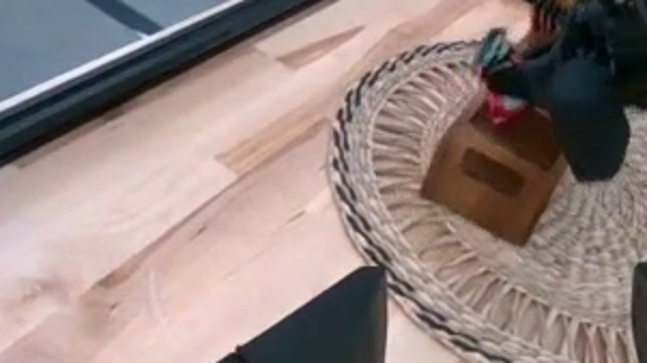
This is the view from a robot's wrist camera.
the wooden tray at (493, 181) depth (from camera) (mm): 430
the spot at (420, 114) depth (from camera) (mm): 530
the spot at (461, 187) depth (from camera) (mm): 441
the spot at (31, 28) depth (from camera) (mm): 1891
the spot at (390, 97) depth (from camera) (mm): 536
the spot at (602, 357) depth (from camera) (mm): 396
